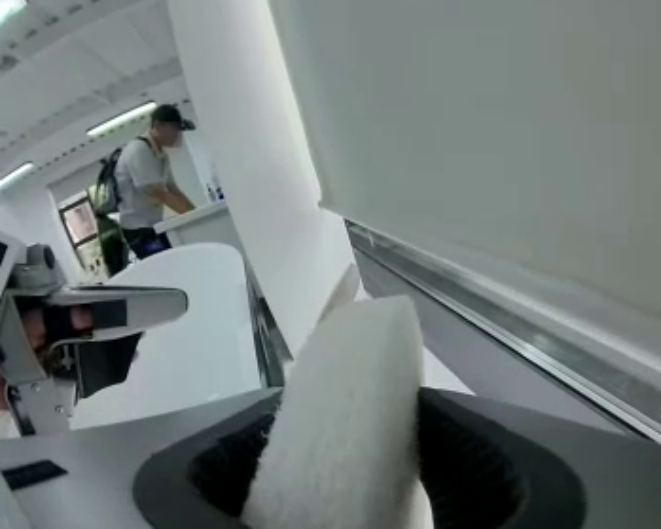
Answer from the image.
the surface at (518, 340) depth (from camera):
427 mm
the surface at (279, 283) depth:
619 mm
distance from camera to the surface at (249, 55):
457 mm
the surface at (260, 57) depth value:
460 mm
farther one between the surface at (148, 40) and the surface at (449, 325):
the surface at (148, 40)
